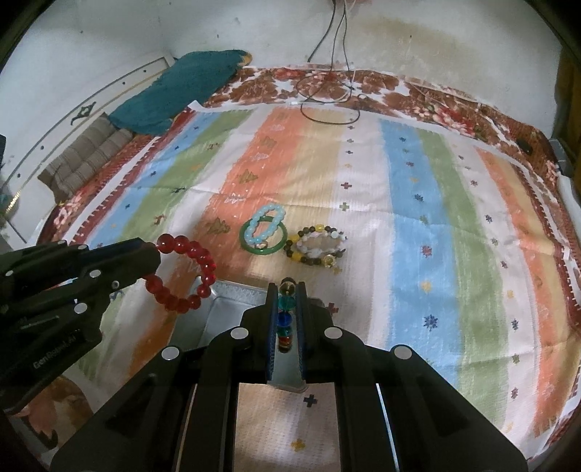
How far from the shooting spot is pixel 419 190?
0.375 metres

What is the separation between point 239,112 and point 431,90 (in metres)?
0.756

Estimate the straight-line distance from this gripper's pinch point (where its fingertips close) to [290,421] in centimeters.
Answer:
17.0

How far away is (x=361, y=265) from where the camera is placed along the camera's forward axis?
29.6cm

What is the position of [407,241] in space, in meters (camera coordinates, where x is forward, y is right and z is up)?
(0.309, 0.179, -0.005)

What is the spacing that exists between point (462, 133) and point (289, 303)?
821mm

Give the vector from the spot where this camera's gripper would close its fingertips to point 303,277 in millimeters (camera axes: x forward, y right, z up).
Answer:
(166, 17, -16)

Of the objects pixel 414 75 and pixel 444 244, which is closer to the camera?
pixel 444 244

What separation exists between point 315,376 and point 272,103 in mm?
755

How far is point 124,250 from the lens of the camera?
0.353 ft

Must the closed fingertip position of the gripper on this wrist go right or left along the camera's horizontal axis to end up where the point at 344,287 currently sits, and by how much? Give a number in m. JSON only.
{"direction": "right", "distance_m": 0.070}

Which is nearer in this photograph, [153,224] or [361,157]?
[153,224]

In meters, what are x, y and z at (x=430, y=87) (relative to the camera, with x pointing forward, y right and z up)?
(0.623, 0.577, 0.616)

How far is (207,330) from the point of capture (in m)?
0.246

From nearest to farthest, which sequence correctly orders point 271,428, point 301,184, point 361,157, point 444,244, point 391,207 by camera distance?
point 271,428 < point 444,244 < point 391,207 < point 301,184 < point 361,157

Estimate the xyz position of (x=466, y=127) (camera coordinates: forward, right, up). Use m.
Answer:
(0.542, 0.637, 0.396)

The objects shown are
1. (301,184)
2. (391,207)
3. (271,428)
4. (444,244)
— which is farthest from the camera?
(301,184)

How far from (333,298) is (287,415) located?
0.156 metres

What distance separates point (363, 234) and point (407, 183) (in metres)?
0.172

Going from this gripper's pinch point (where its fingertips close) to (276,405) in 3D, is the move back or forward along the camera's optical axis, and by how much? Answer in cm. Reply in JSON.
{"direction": "forward", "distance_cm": 6.6}

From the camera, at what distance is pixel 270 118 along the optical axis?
22.39 inches

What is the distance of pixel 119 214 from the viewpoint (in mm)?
393

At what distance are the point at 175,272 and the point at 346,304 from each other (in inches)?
9.55

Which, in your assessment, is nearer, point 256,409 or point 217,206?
point 256,409

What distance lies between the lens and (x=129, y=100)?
1.985 feet

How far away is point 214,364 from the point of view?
61 mm

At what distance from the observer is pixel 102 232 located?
36.3 cm
